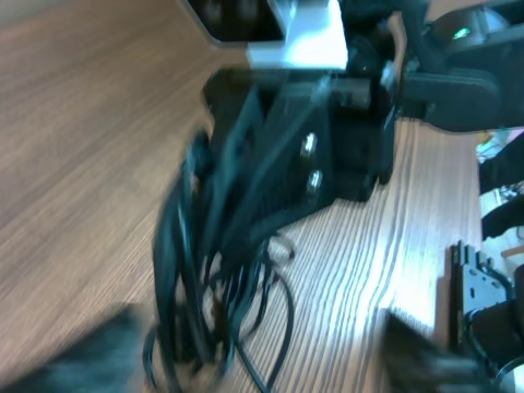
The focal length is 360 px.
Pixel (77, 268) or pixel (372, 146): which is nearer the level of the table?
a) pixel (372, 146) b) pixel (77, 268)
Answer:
b
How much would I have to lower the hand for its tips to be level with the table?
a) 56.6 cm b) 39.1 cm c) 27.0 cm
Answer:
c
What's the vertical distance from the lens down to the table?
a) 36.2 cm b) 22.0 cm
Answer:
a
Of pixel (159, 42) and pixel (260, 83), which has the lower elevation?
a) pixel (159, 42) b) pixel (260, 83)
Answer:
a
